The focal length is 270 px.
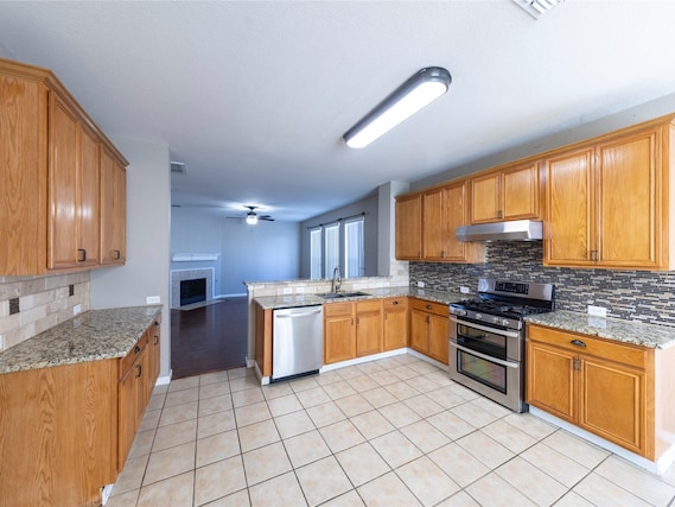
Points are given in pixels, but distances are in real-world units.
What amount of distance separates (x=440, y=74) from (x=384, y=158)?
5.47 ft

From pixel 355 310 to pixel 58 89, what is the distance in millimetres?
3136

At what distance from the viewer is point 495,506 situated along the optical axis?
156cm

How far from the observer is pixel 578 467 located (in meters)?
1.87

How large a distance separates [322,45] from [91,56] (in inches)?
55.0

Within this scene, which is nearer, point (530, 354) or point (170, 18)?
point (170, 18)

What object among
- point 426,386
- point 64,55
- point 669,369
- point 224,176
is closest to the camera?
point 64,55

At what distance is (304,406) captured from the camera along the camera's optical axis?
2539mm

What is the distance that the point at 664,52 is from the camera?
1.64 m

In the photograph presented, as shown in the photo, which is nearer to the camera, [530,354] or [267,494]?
[267,494]

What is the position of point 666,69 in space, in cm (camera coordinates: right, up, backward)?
(213, 120, -179)

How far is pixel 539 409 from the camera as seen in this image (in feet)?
7.89

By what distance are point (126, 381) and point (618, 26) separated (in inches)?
135

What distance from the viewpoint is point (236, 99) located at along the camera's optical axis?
2.06 metres

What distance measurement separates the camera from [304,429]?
2208 millimetres

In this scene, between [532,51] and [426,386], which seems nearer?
[532,51]

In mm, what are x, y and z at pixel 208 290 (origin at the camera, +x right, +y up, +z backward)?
(-3841, -1083, -7863)

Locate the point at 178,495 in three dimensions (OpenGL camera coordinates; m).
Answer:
(-0.95, -1.44, -1.57)

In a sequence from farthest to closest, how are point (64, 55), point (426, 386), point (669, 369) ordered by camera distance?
point (426, 386), point (669, 369), point (64, 55)

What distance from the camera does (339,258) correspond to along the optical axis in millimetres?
6995

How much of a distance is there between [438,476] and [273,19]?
9.32 ft

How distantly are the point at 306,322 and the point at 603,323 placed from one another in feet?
8.68

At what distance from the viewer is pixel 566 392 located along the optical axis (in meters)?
2.19
